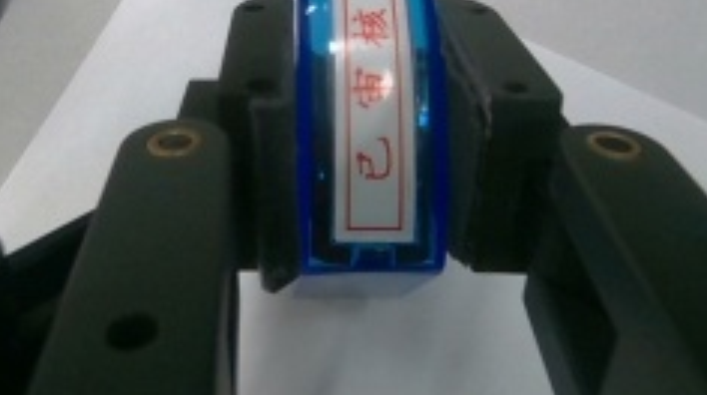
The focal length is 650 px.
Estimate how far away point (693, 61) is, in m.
0.15
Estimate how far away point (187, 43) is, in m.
0.14
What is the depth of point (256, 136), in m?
0.08
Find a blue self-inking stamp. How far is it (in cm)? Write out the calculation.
Position in the image: (369, 43)
Opposite edges: (298, 112), (444, 112)
Apparent size = 444 - 298 = 146 px
Real size ≈ 2.0 cm
Distance from the camera = focal length × real size / apparent size = 650 × 2.0 / 146 = 8.9 cm
